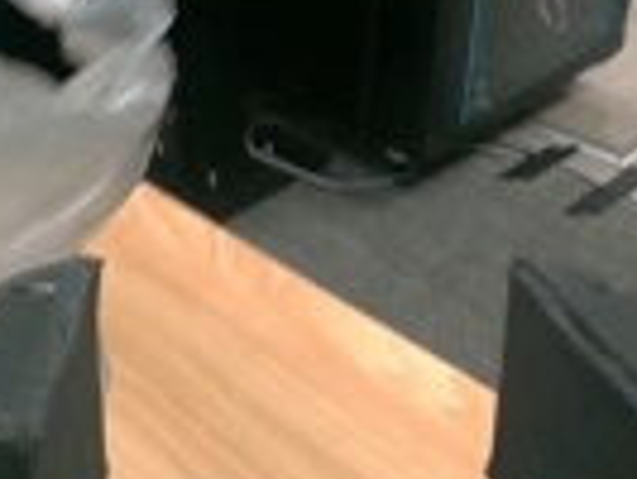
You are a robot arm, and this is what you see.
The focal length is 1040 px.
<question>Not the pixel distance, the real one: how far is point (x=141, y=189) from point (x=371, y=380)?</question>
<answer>Around 0.22 m, point to point.</answer>
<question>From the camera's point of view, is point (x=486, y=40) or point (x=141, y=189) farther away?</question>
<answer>Point (x=486, y=40), it's more distant.</answer>
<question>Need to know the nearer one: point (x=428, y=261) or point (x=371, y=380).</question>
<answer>Point (x=371, y=380) is closest.</answer>
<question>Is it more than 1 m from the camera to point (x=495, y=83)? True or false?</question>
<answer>True.</answer>
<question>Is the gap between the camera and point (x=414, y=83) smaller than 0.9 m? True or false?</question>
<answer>False.</answer>
